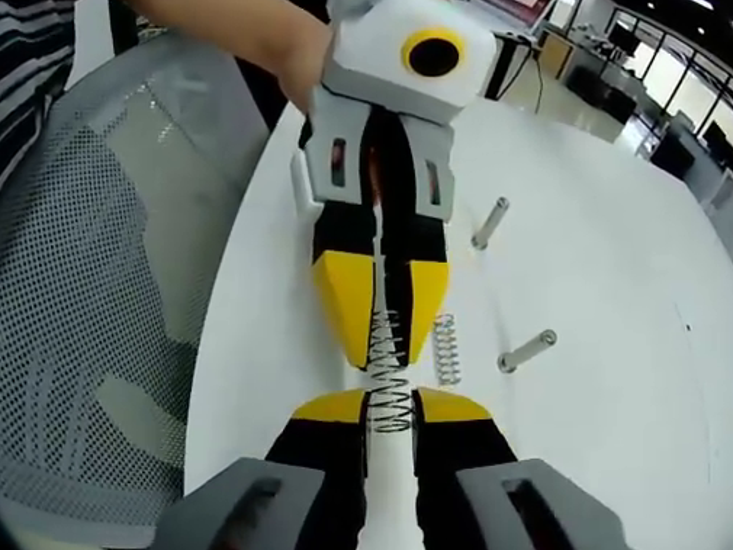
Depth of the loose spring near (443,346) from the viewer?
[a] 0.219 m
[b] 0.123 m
a
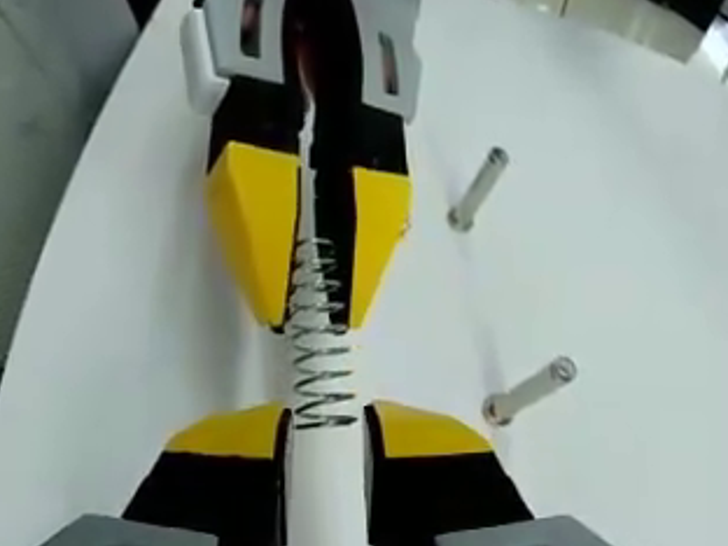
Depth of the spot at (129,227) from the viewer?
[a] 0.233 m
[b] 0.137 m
a
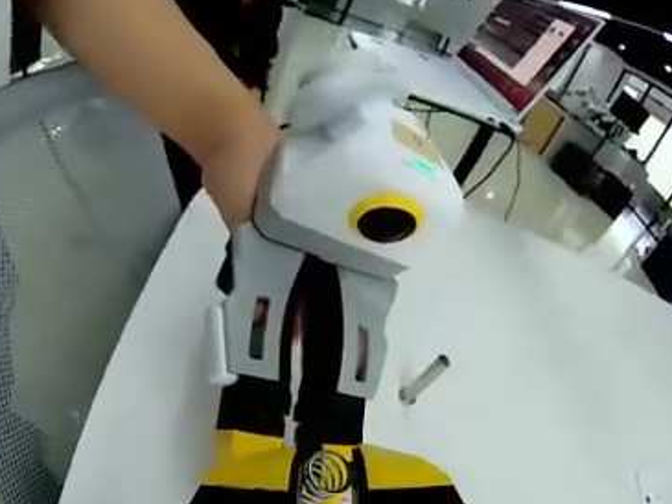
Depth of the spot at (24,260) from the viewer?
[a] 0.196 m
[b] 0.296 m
a
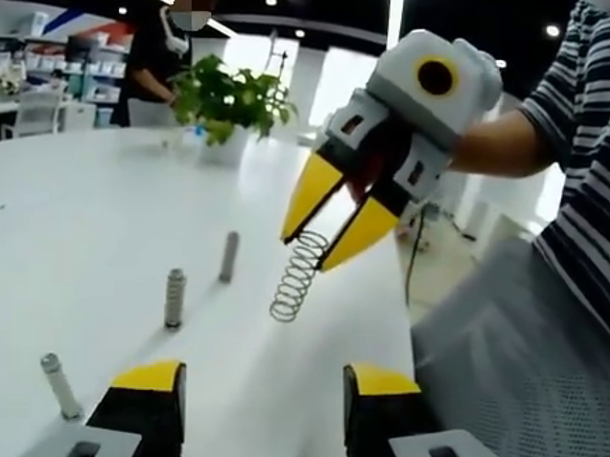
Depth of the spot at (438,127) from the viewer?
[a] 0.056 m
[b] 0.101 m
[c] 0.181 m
c
